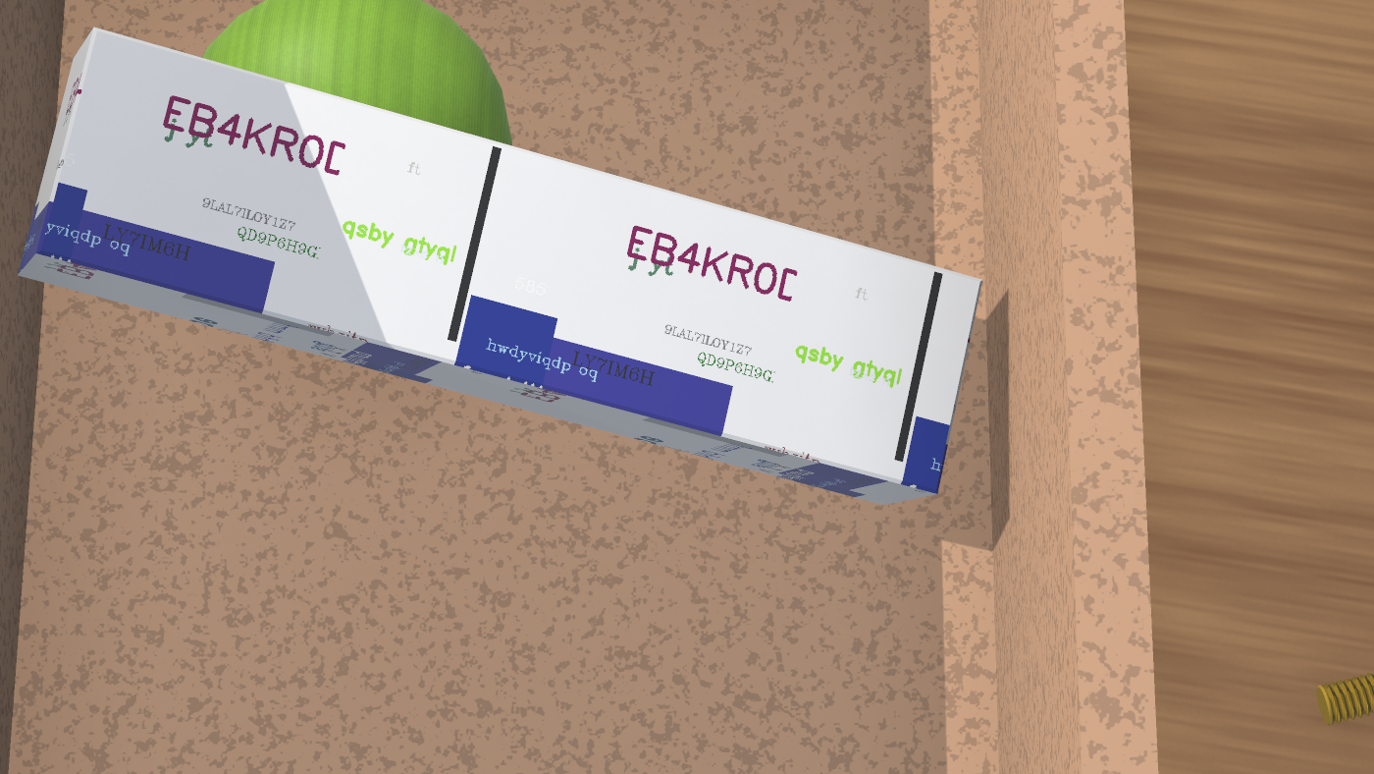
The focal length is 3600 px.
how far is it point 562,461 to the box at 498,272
Around 11.7 cm, point to point.
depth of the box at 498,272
76.8 cm, roughly.
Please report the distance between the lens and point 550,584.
Somewhere near 86.5 cm.
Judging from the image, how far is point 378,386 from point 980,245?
15.3 cm
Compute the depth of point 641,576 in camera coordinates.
Estimated at 86.6 cm.
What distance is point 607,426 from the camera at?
80.2 cm, roughly.
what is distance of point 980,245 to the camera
That's 89.5 cm.
